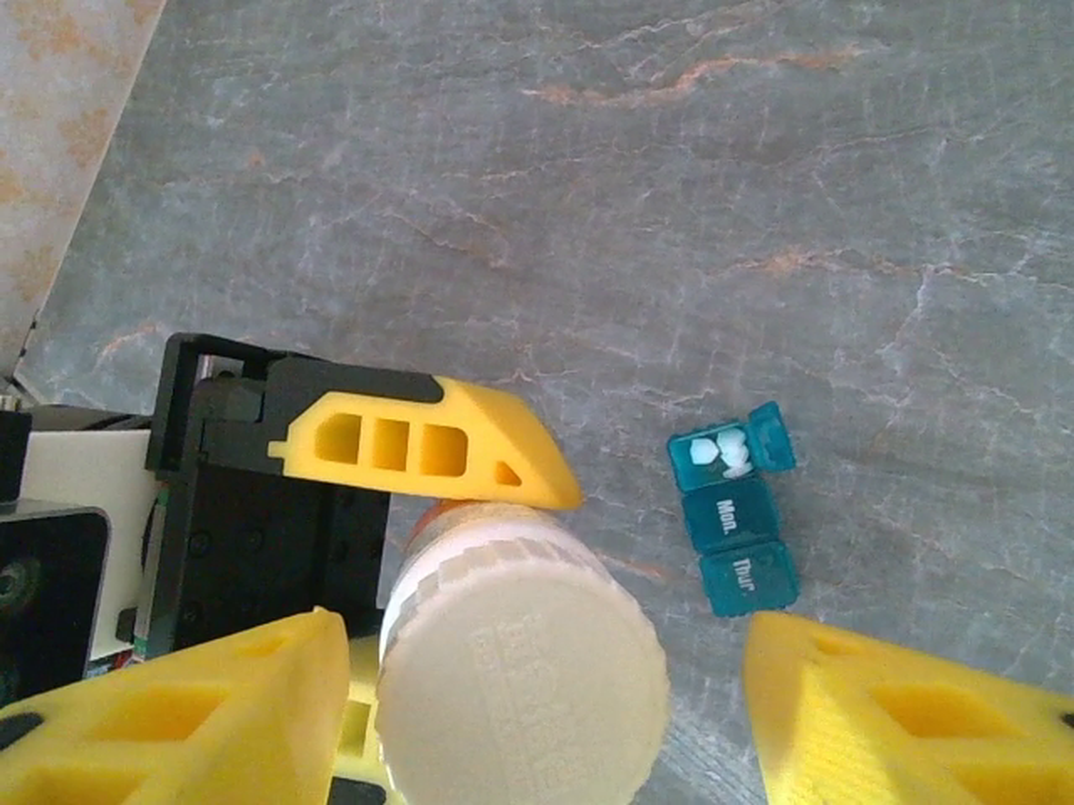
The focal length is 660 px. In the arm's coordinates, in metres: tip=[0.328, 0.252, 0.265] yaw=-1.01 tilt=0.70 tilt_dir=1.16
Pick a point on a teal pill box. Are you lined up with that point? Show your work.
Teal pill box: at (734, 510)
Going straight down, the gripper lands at: (546, 643)
Error right in the image: about -0.009 m (as if seen from straight overhead; perspective puts the point's pixel right of the landing spot)
Error up in the image: about 0.006 m
Image right, in the arm's axes = (cos(yaw), sin(yaw)) = (cos(-1.01), sin(-1.01)) = (0.532, -0.847)
Image up, in the arm's axes = (-sin(yaw), cos(yaw)) = (0.847, 0.532)
Move = error right * image right + error up * image up = -0.009 * (0.532, -0.847) + 0.006 * (0.847, 0.532) = (0.000, 0.011) m
New position = tip + move = (0.328, 0.252) + (0.000, 0.011) = (0.328, 0.263) m
Distance to move = sqrt(0.000^2 + 0.011^2) = 0.011 m
Lined up (within 0.02 m)? 0.011 < 0.02, so yes
